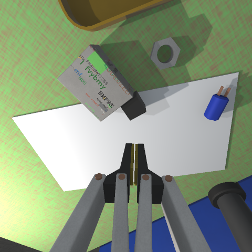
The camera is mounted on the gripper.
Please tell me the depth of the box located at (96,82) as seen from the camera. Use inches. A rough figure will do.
8
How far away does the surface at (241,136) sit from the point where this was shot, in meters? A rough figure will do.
0.28
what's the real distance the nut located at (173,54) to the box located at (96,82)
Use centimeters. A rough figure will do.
12
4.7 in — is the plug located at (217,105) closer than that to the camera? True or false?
False.
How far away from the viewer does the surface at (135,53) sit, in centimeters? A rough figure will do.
22
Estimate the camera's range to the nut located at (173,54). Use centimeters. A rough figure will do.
20
